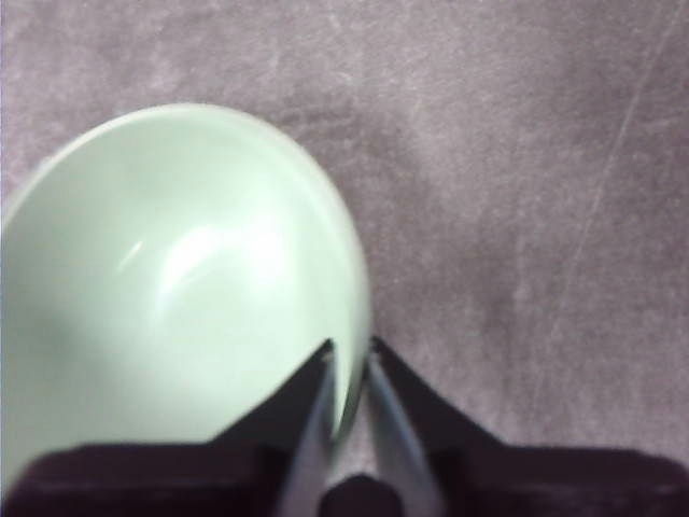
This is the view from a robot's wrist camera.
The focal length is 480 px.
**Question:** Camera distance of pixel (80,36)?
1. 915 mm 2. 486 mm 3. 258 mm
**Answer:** 3

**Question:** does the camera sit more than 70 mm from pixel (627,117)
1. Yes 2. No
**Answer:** 1

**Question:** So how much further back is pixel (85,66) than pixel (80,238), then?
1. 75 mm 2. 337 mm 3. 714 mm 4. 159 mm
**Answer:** 1

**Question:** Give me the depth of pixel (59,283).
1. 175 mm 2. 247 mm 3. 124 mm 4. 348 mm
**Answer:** 1

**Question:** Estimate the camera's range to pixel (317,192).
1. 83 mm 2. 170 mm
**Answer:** 2

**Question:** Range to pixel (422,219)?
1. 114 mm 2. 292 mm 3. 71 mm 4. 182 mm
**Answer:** 4

